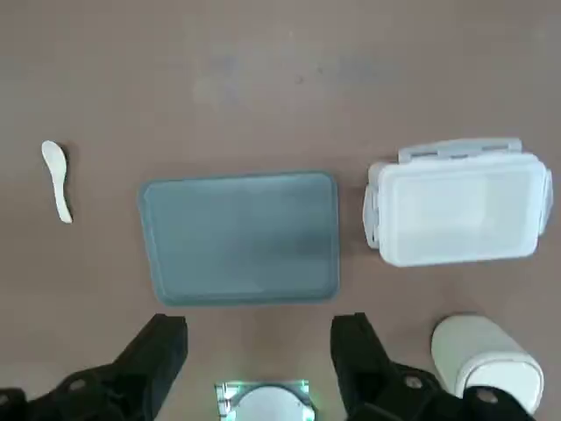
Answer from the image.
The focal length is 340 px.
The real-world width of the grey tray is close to 24.2 centimetres.
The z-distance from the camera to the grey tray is 62.0 centimetres.
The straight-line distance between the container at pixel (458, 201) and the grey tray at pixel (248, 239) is 37.7 centimetres.
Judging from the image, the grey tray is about 35.6 centimetres long.
